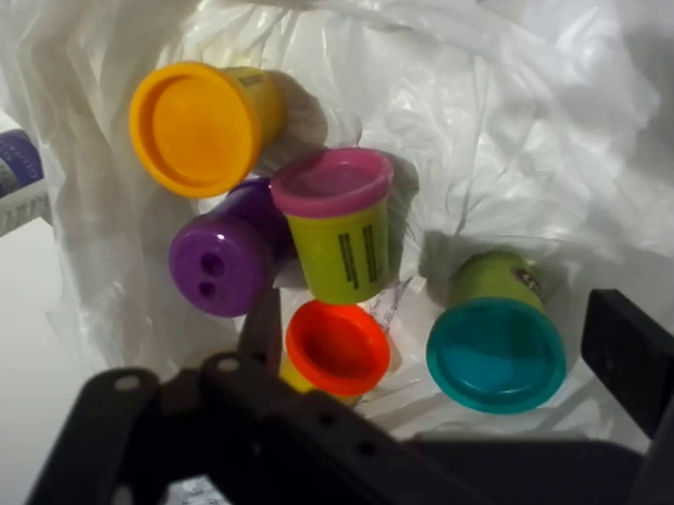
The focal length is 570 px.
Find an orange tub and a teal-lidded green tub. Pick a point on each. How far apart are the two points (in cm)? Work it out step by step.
Orange tub: at (201, 129), depth: about 21.6 cm
Teal-lidded green tub: at (495, 342), depth: about 21.5 cm
Offset in the image plane: about 13.8 cm
Depth offset = 21.6 - 21.5 = 0.1 cm
Distance = sqrt(offset in the image plane^2 + depth offset^2) = sqrt(13.8^2 + 0.1^2) = 13.8 cm
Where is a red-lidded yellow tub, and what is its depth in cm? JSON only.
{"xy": [337, 346], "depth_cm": 27.2}
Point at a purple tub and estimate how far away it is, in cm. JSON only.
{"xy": [226, 257], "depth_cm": 23.0}
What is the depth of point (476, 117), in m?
0.225
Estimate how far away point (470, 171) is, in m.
0.236
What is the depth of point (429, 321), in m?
0.271
